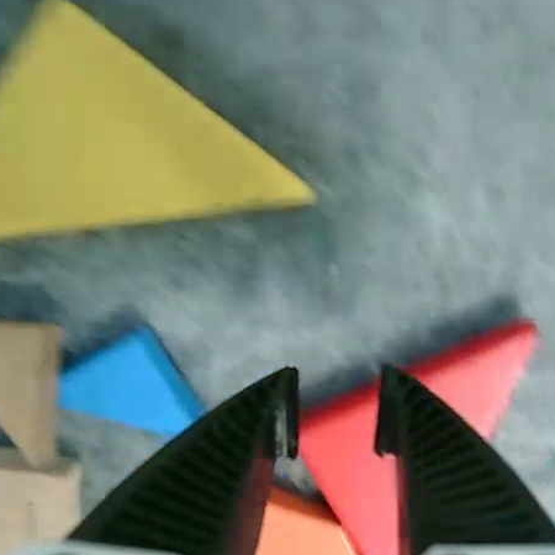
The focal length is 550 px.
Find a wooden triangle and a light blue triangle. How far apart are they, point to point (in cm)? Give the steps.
Wooden triangle: at (84, 138), depth ~ 12.6 cm
Light blue triangle: at (131, 385), depth ~ 14.2 cm
Offset in the image plane ~ 5.9 cm
Depth offset = 14.2 - 12.6 = 1.6 cm
Distance = sqrt(offset in the image plane**2 + depth offset**2) = sqrt(5.9**2 + 1.6**2) = 6.1 cm
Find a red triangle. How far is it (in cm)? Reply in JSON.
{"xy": [474, 376], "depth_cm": 14.0}
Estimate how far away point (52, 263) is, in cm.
14.2
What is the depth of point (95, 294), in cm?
14.4
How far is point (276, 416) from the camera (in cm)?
11.2
